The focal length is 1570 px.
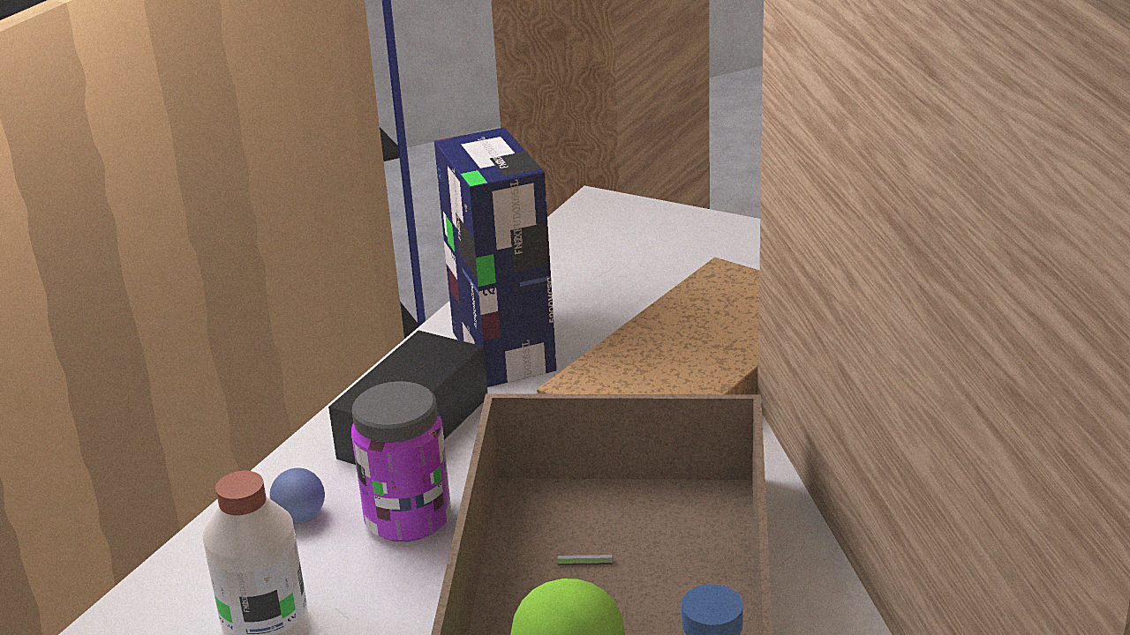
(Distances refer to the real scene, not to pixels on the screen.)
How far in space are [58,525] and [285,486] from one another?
38.8 centimetres

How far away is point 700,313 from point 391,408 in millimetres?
337

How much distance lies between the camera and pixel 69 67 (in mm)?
1308

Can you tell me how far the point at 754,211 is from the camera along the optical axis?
3.175 meters

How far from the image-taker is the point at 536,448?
116.0 cm

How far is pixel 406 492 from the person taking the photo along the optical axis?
109.2 centimetres

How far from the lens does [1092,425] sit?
2.309ft

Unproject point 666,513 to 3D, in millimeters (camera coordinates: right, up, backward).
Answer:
(73, -142, -1129)

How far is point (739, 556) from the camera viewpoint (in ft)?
3.556

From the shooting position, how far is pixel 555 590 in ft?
3.106

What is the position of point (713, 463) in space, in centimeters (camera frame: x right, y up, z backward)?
(11.0, -10.8, -115.4)

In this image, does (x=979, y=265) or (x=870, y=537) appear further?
(x=870, y=537)

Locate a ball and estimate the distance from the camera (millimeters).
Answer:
(298,493), 1123 millimeters

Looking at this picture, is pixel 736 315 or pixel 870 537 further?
pixel 736 315

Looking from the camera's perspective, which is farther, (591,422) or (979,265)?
(591,422)

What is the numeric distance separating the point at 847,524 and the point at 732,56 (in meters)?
2.858

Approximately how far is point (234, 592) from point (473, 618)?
158mm

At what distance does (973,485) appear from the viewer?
2.777 feet
